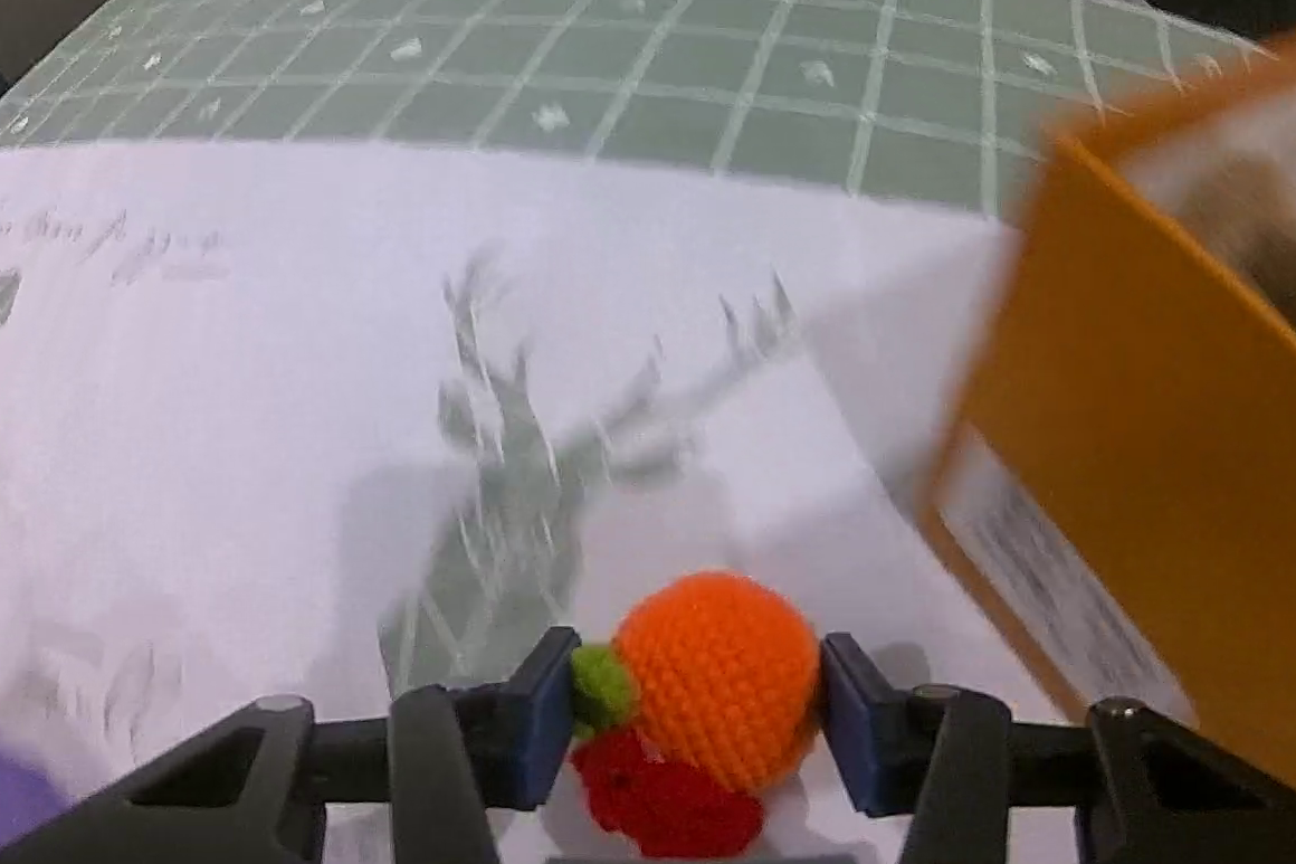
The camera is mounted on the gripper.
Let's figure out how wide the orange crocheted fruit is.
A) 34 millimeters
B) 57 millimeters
A)
